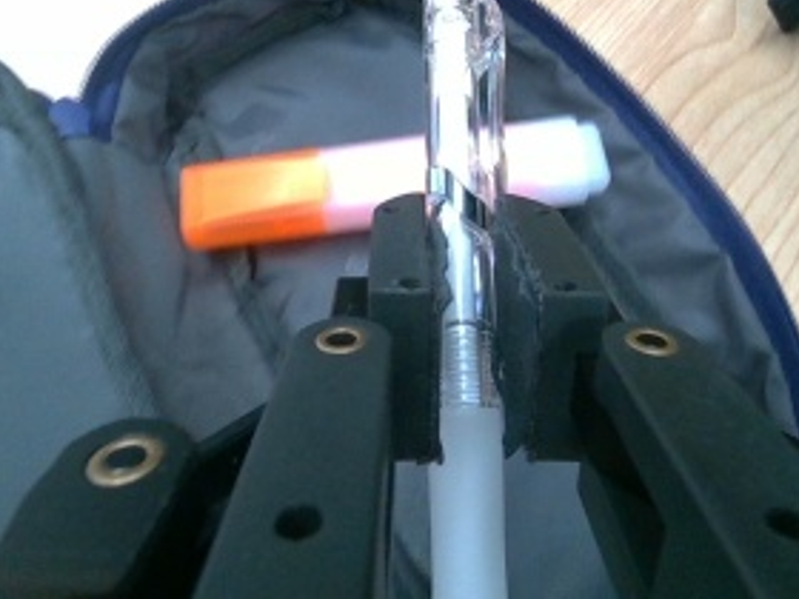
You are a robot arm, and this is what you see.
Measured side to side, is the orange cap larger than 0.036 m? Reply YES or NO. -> NO
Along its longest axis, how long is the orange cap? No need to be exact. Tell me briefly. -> Roughly 0.04 m.
